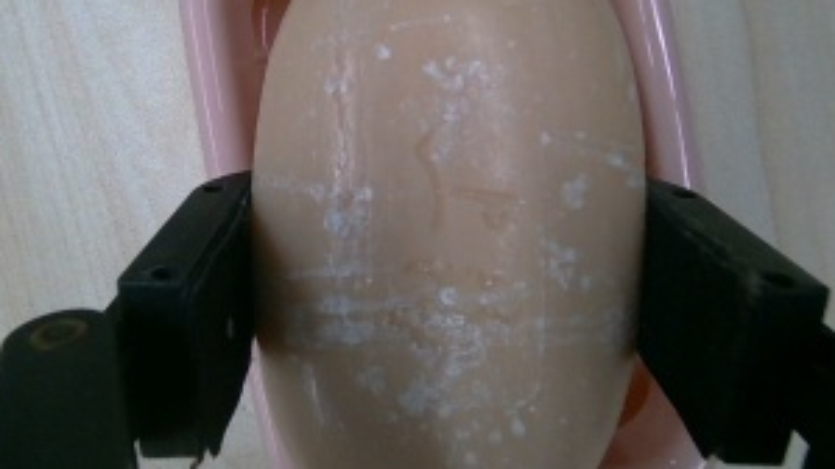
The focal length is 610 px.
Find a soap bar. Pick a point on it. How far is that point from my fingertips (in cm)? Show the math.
Where the fingertips would meet: at (426, 202), depth: about 11.2 cm
Soap bar: at (448, 160), depth: about 7.1 cm
Ahead = object depth - fingertip depth = 7.1 - 11.2 = -4.1 cm
Right of the fingertips: about -0.1 cm
Down from the fingertips: about -0.7 cm
Distance = sqrt(ahead^2 + right^2 + down^2) = sqrt((-4.1)^2 + (-0.1)^2 + (-0.7)^2) = 4.2 cm
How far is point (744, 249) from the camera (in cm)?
6.9
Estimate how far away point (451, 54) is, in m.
0.072
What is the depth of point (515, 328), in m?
0.070
